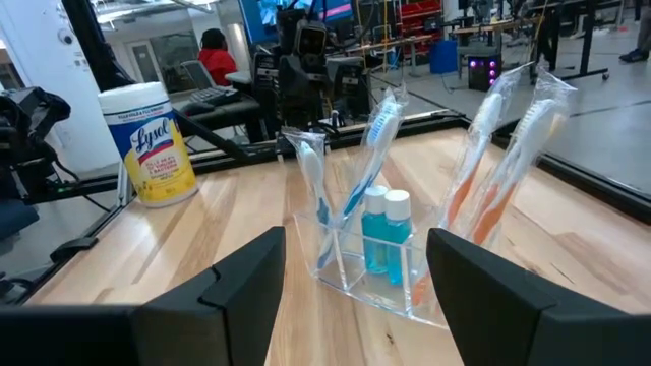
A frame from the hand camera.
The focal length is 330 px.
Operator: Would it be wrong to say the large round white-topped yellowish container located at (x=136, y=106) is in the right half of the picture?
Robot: yes
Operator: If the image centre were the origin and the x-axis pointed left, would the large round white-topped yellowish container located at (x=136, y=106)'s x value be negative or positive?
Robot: positive
